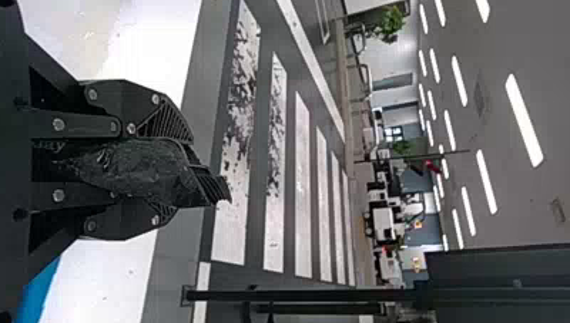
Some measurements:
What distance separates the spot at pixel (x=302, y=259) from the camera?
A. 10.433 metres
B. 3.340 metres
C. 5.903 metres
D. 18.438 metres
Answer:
B.
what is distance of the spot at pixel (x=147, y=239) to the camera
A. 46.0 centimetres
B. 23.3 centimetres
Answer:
A.
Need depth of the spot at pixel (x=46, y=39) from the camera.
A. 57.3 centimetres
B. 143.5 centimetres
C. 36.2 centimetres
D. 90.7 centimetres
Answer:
C.
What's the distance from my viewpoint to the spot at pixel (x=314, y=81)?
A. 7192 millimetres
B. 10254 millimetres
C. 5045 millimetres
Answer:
C.
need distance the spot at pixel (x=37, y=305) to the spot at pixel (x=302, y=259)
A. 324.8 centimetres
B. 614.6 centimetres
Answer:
A.
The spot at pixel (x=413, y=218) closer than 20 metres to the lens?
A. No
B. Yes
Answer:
B.
